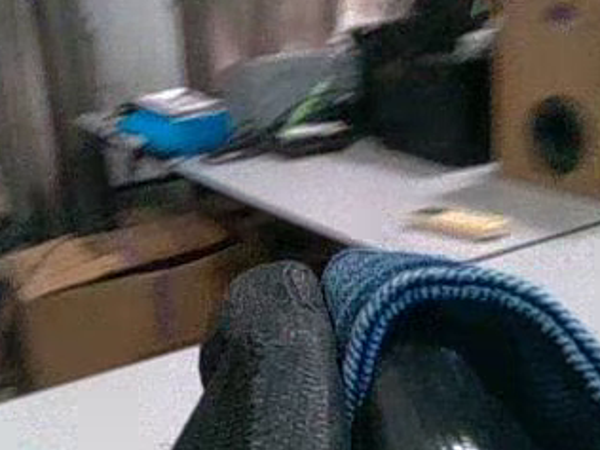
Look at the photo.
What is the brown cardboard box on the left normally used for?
Storing or shipping things
Work out how far the spot at (562, 430) is from the camera's viewpoint.
Roughly 6.7 cm.
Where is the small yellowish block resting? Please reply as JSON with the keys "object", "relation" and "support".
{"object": "small yellowish block", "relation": "on", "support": "white table"}
Say how much deeper the spot at (536, 249) sits than the spot at (538, 316).
I'd say 86.0 cm.
Estimate the camera's range to the spot near (547, 356).
Somewhere near 6.7 cm.
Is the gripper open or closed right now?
The two fingertips look closed or nearly closed, with some blue fabric at the tip.
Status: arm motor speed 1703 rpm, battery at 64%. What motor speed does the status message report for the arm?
The reported arm motor speed is 1703 rpm.
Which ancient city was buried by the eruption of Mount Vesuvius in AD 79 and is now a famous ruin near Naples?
Pompeii was buried by the eruption of Mount Vesuvius in AD 79.
